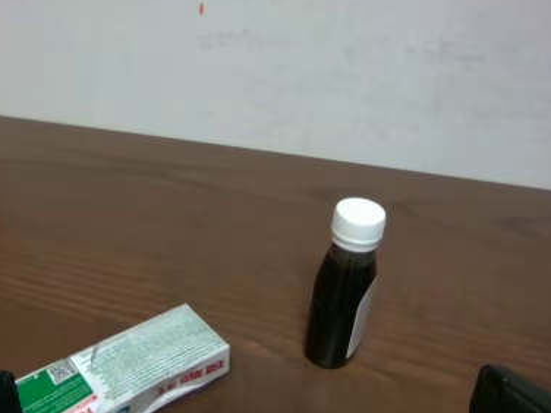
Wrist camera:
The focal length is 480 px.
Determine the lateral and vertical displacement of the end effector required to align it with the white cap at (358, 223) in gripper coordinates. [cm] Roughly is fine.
Right: 7 cm and down: 4 cm
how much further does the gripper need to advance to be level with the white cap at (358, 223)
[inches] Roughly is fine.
Approximately 7 in
